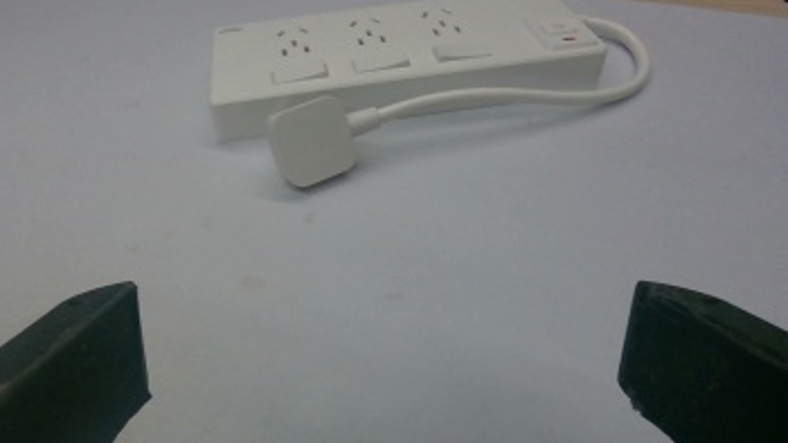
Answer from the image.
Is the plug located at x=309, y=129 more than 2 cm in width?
Yep.

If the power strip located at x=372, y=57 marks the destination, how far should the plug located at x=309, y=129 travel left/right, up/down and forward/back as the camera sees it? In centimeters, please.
Right: 3.2 cm; up: 5.1 cm; forward: 4.2 cm.

